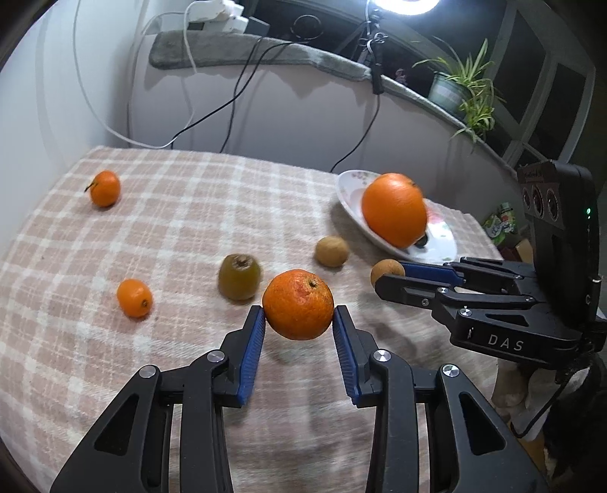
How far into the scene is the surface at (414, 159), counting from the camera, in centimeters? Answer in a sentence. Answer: The surface at (414, 159) lies at roughly 51.8 cm from the camera.
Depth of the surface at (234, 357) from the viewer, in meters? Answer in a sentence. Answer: The surface at (234, 357) has a depth from the camera of 0.079 m.
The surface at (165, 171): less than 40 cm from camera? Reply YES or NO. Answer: YES.
